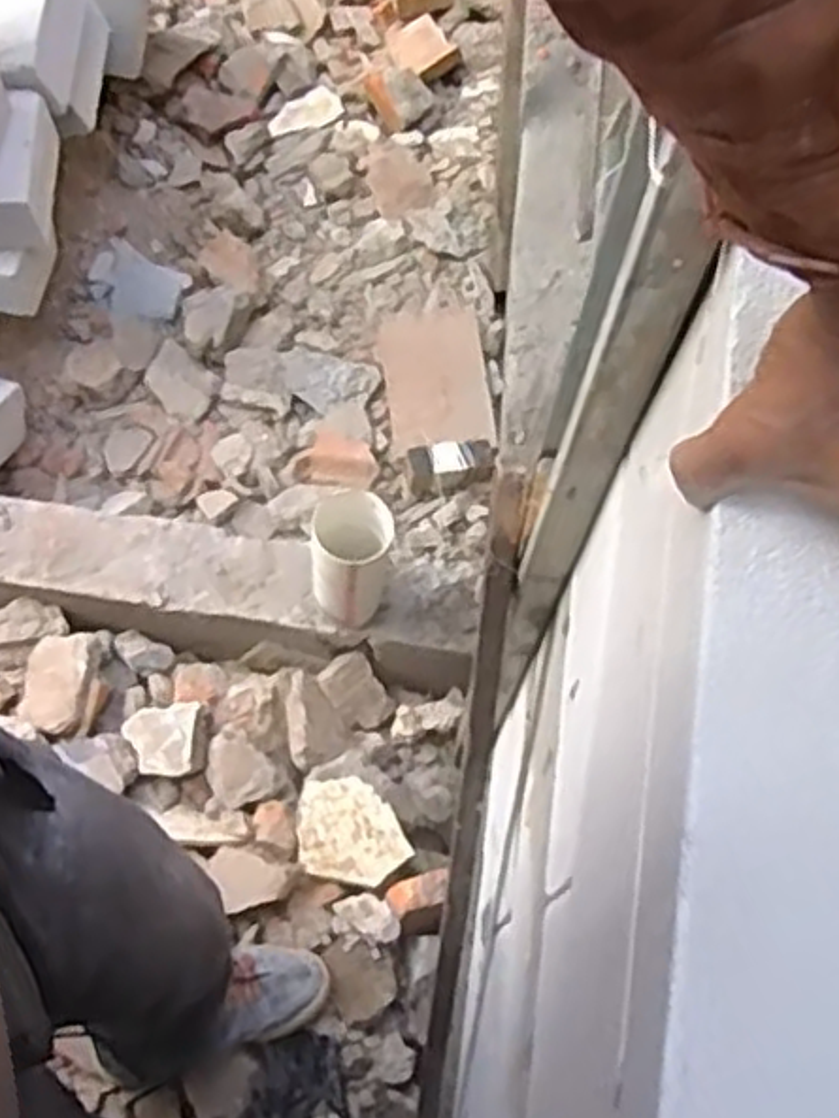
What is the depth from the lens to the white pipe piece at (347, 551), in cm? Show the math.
Edges: (353, 489), (353, 631)
Actual size parallel to the image plane ≈ 18.0 cm
Apparent size = 631 - 489 = 142 px
Focal length ≈ 1130 px
Distance = focal length × actual size / apparent size = 1130 × 18.0 / 142 = 143.2 cm
